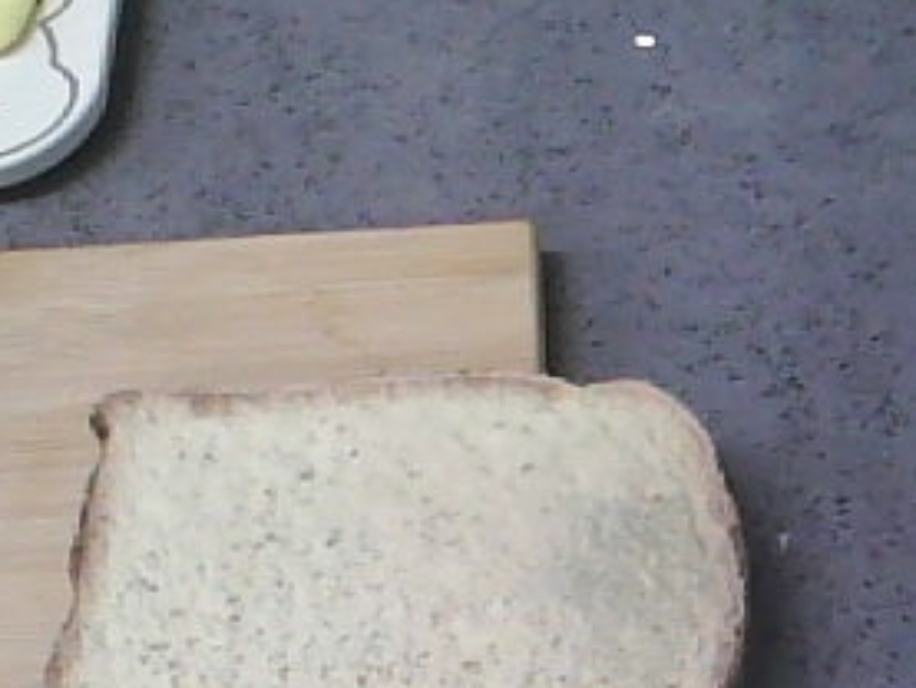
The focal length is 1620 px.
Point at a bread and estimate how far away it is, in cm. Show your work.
Location: (391, 620)
Edge pixels: (65, 633), (742, 608)
Apparent size = √((742 − 65)² + (633 − 608)²) = 677 px
Real size ≈ 13.5 cm
Distance = focal length × real size / apparent size = 1620 × 13.5 / 677 = 32.3 cm
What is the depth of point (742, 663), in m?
0.316
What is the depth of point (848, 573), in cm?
36.2
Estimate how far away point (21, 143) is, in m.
0.461
